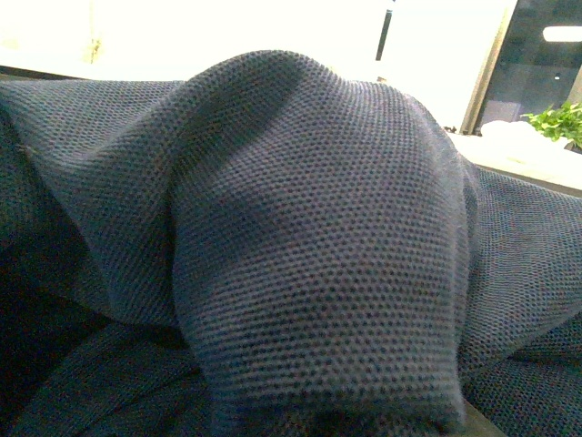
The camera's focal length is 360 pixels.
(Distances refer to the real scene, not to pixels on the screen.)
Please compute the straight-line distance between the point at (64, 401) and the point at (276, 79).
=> 8.2 centimetres
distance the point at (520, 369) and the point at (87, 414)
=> 9.5 centimetres
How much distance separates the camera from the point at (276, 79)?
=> 6.4 centimetres
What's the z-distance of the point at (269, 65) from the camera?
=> 6.4 centimetres
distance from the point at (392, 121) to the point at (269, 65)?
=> 2.4 centimetres
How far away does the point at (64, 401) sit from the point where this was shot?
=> 8.0 centimetres
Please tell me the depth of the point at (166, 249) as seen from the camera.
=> 6.5 centimetres
